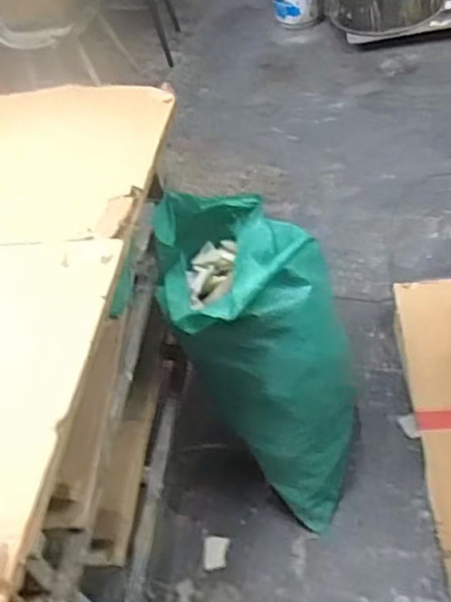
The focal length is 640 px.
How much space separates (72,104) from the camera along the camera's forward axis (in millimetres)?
1319

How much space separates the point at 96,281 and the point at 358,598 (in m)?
0.956

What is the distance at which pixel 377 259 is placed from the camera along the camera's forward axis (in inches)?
84.48

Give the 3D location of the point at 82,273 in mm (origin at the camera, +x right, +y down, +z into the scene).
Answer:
(-234, -48, 1065)

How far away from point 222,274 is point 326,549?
0.698 m

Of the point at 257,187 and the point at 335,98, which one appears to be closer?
the point at 257,187

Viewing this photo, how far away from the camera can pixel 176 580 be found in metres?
1.577

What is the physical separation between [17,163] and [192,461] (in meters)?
0.918

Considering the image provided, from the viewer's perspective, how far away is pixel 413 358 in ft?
5.468

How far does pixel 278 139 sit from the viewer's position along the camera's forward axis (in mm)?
2656

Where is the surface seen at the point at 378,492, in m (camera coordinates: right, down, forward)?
(0.378, 0.465, 1.594)

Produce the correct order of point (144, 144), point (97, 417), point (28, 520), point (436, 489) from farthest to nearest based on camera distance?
1. point (436, 489)
2. point (144, 144)
3. point (97, 417)
4. point (28, 520)

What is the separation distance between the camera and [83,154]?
1.313 meters

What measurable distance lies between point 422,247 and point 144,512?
1.278 meters

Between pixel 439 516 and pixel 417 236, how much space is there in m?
1.016

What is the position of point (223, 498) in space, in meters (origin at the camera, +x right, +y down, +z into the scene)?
(-0.001, 0.500, 1.692)

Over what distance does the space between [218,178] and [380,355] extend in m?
1.046

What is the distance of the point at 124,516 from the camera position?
1306mm

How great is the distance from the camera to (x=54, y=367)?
38.13 inches

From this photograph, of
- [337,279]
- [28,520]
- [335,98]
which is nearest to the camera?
[28,520]

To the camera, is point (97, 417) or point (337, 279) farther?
point (337, 279)

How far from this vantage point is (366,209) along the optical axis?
89.26 inches

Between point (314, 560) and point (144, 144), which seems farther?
point (314, 560)
